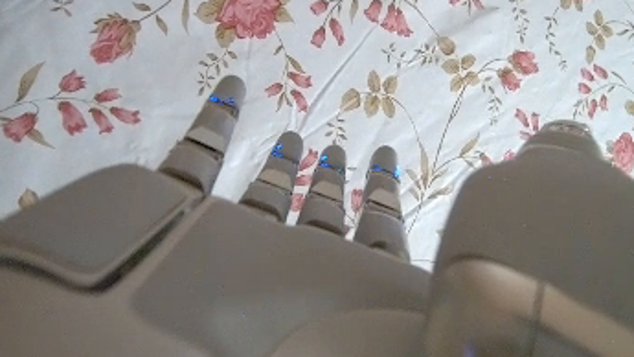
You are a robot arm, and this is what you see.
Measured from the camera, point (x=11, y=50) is 35.4 cm away.
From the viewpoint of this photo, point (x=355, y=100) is 43.3 cm away.
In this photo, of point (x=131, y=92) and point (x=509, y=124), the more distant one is point (x=509, y=124).
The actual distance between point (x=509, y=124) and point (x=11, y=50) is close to 51.1 cm.
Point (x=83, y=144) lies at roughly 37.3 cm from the camera.
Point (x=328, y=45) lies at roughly 42.1 cm from the camera.
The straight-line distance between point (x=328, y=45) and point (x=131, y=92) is 19.4 cm.
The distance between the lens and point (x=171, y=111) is 38.9 cm.
